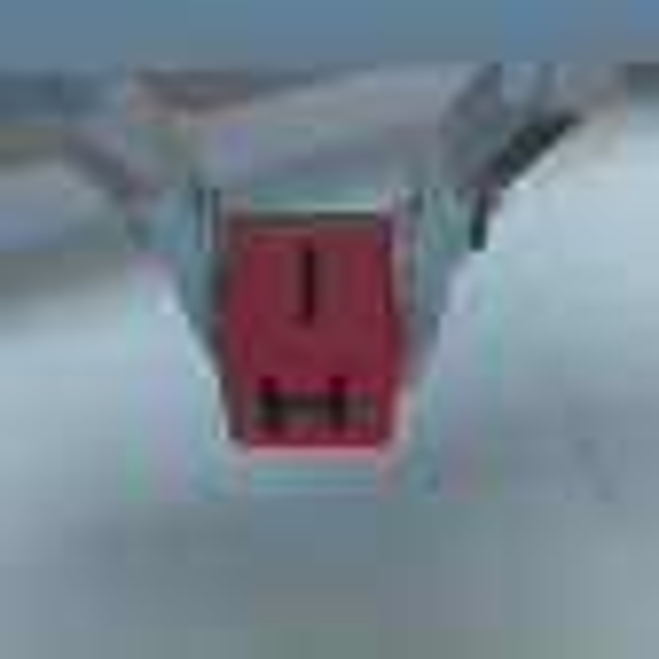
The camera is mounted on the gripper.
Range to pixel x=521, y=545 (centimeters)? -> 27.0 cm
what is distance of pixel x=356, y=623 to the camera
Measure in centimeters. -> 26.6 cm
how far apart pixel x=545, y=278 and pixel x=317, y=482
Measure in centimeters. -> 11.1 cm
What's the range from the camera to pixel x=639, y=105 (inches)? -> 12.7 in
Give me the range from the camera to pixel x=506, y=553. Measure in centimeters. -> 26.9 cm
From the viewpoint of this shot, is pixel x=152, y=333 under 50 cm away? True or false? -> true
